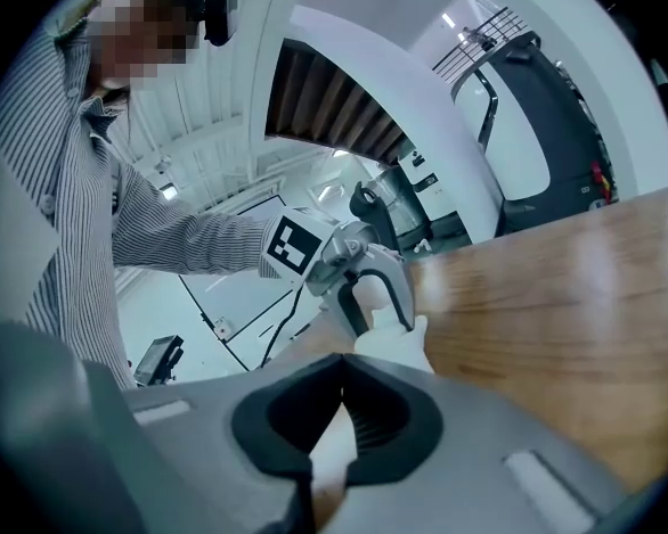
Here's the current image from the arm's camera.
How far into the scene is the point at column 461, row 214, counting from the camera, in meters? ~0.84m
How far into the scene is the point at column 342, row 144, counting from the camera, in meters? ~2.37m
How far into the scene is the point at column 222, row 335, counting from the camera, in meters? ~1.18m
